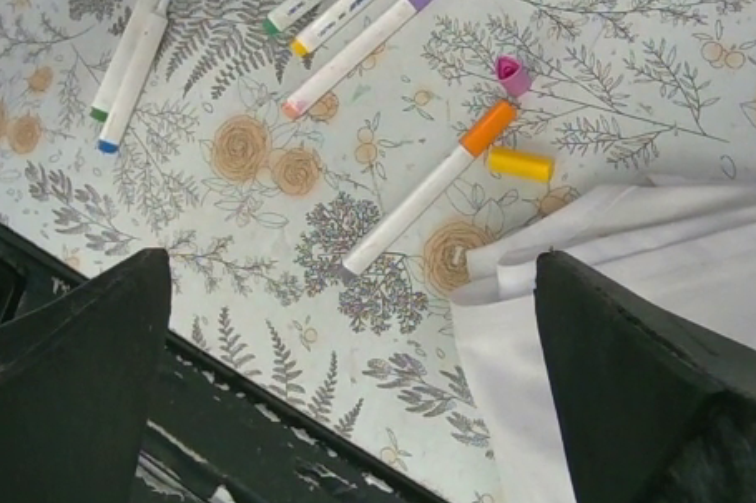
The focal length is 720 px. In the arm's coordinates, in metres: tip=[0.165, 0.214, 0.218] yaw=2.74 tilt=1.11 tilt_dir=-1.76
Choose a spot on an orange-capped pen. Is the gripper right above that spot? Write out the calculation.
Orange-capped pen: at (422, 193)
Spot straight below the gripper: (521, 291)
Gap right in the image ≈ -0.053 m
Gap up in the image ≈ 0.050 m
Image right, in the arm's axes = (cos(yaw), sin(yaw)) = (cos(2.74), sin(2.74)) = (-0.920, 0.391)
Image up, in the arm's axes = (-sin(yaw), cos(yaw)) = (-0.391, -0.920)
Move = gap right · image right + gap up · image up = -0.053 · (-0.920, 0.391) + 0.050 · (-0.391, -0.920) = (0.029, -0.067) m
New position = tip + move = (0.165, 0.214) + (0.029, -0.067) = (0.194, 0.147) m
Distance to move = √(0.029² + (-0.067)²) = 0.073 m
Lined up (within 0.02 m)? 0.073 ≥ 0.02, so no
